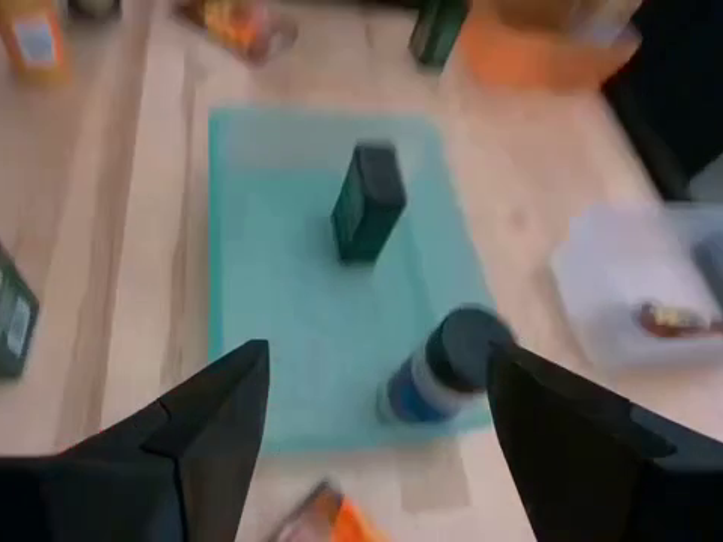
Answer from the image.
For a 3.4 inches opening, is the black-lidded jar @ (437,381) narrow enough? yes
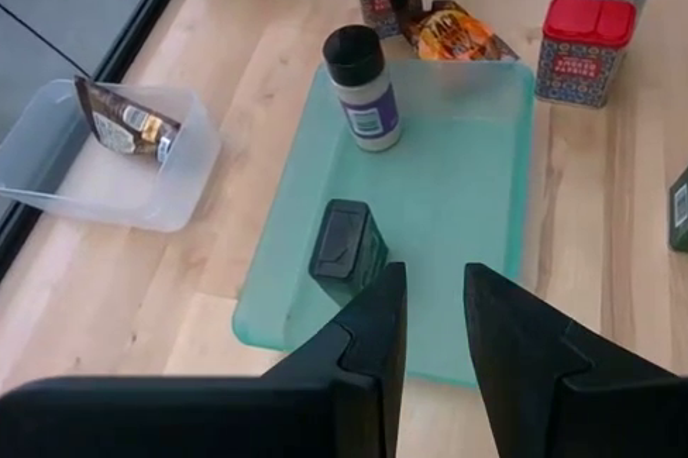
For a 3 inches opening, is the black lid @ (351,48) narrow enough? yes
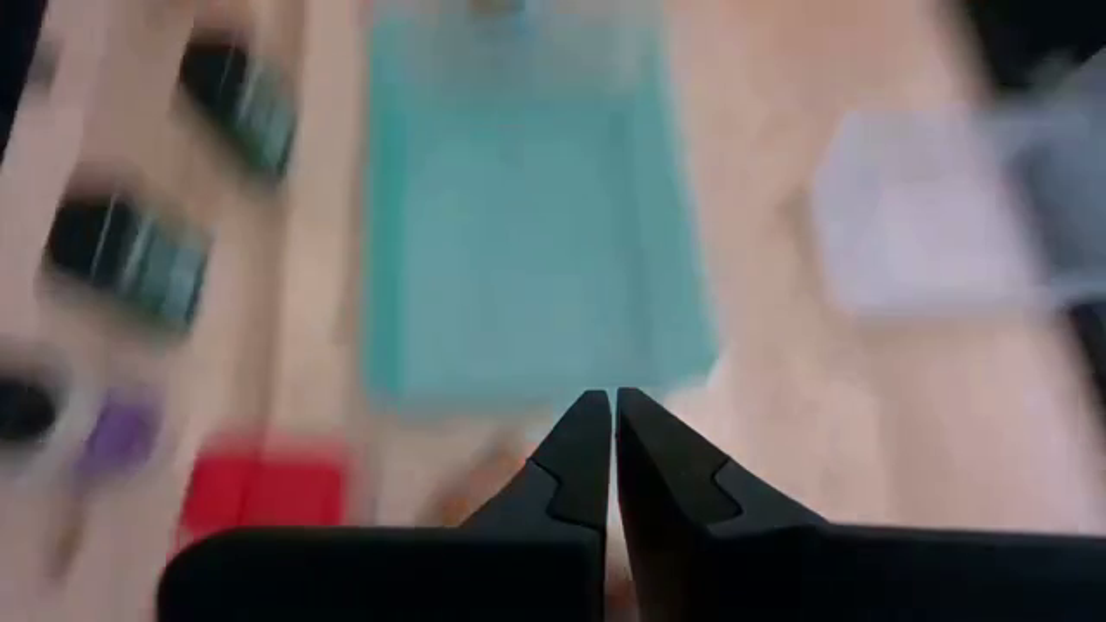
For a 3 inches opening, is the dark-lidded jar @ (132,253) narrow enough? yes
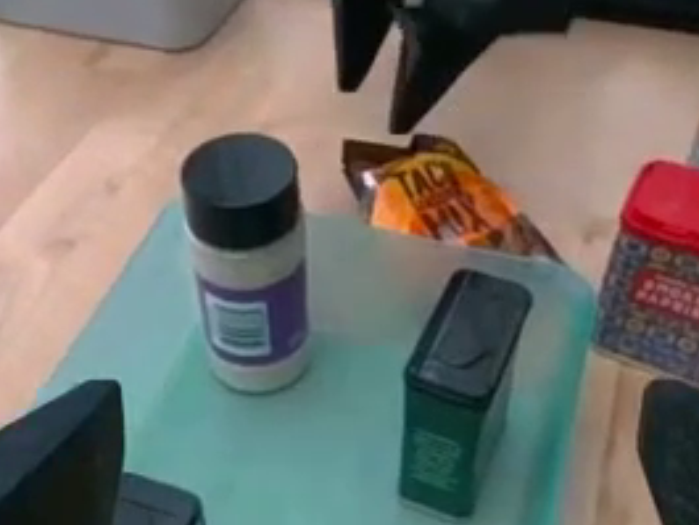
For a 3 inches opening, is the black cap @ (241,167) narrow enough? yes
